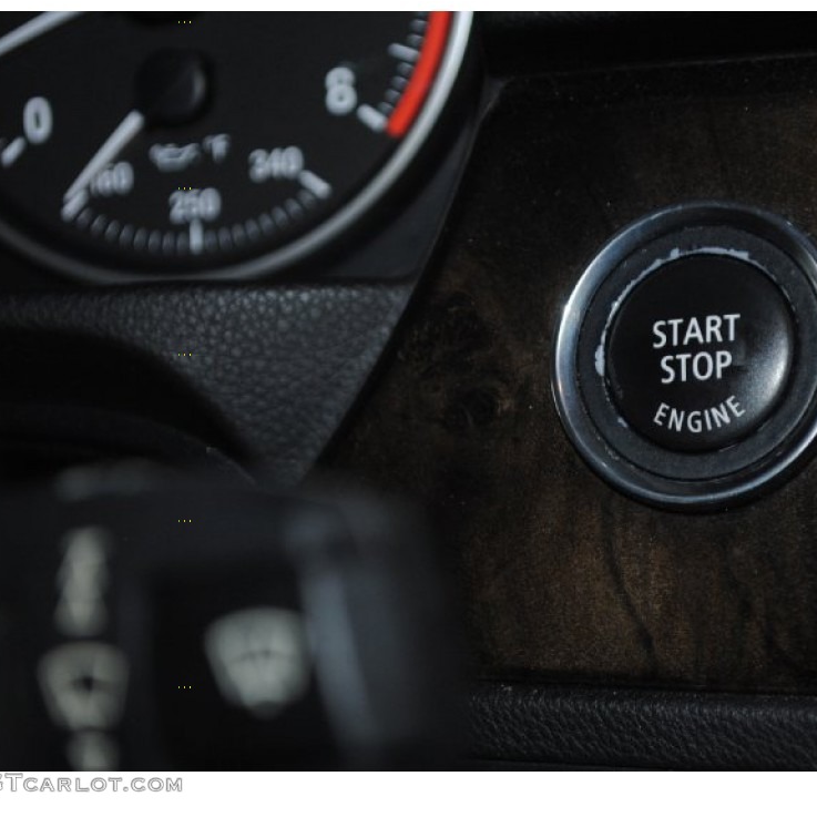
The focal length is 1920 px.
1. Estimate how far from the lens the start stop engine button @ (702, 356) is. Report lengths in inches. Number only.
10.4
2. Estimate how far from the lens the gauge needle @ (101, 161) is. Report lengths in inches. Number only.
11.4
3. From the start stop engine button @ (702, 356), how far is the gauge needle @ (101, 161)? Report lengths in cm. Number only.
9.7
